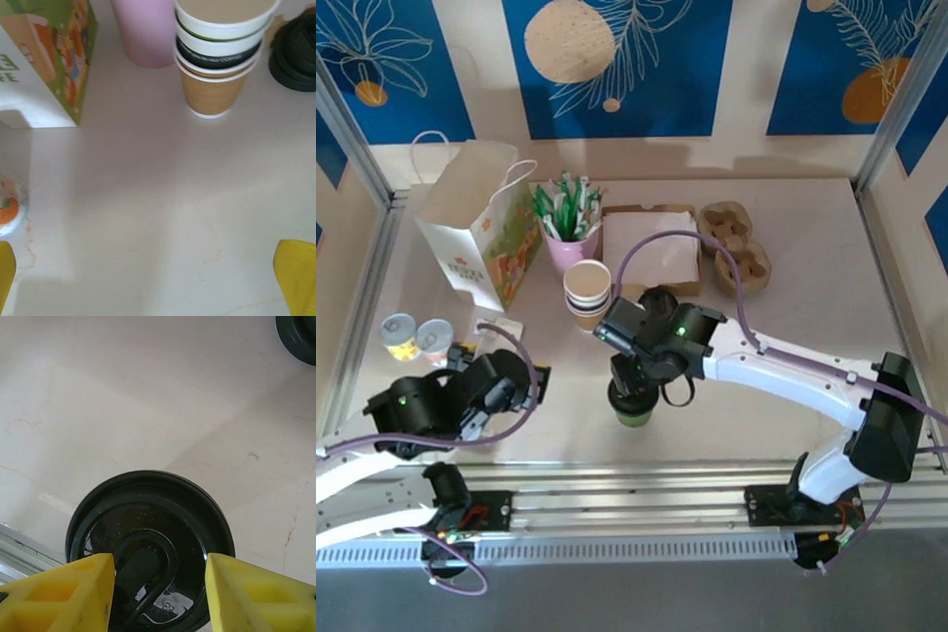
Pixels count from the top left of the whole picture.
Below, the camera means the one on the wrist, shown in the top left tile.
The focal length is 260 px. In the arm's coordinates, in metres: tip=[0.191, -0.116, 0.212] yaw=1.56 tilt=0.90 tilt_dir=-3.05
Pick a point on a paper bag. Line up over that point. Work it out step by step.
Paper bag: pixel (27, 59)
Where the gripper would land: (168, 271)
Gap right in the picture ≈ -0.122 m
Gap up in the picture ≈ 0.186 m
Picture right, in the arm's axes = (cos(yaw), sin(yaw)) = (cos(1.56), sin(1.56)) = (0.011, 1.000)
Picture up, in the arm's axes = (-sin(yaw), cos(yaw)) = (-1.000, 0.011)
Move = gap right * picture right + gap up * picture up = -0.122 * (0.011, 1.000) + 0.186 * (-1.000, 0.011) = (-0.187, -0.120) m
Target = tip + move = (0.191, -0.116) + (-0.187, -0.120) = (0.004, -0.236) m
Length of the move = sqrt((-0.187)^2 + (-0.120)^2) = 0.222 m
Already lined up (within 0.02 m)? 0.222 >= 0.02, so no
